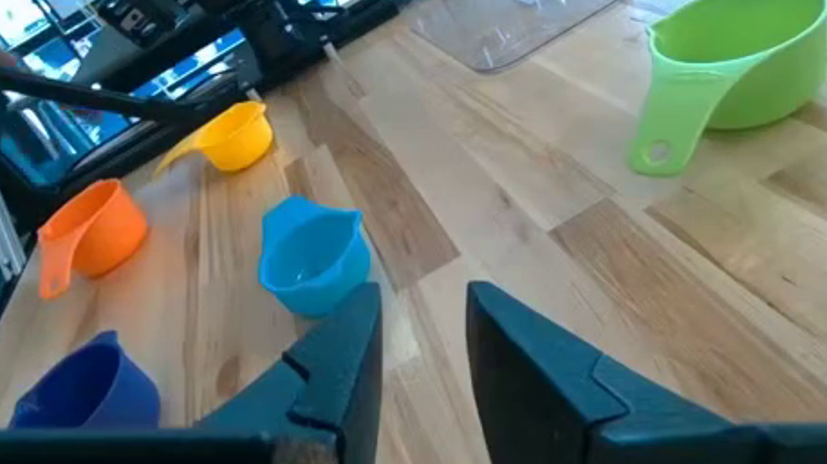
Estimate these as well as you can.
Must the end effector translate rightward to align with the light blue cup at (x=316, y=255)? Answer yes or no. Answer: No
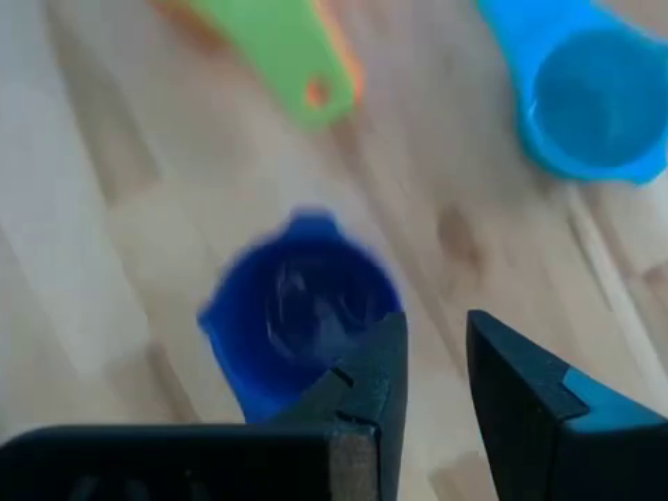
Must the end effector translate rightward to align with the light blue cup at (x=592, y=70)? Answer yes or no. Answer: Yes
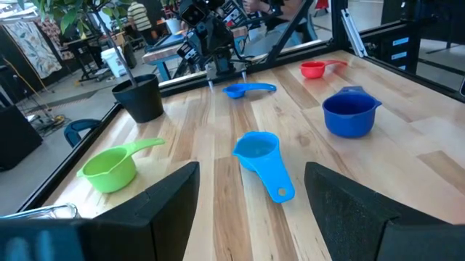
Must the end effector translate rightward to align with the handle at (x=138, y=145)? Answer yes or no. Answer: No
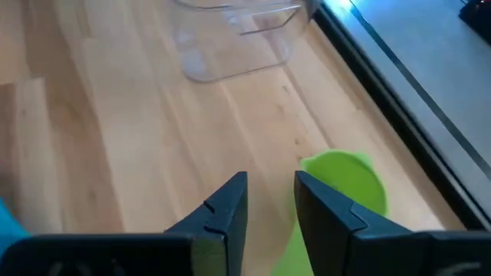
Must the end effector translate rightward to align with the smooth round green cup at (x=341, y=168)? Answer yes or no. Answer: Yes
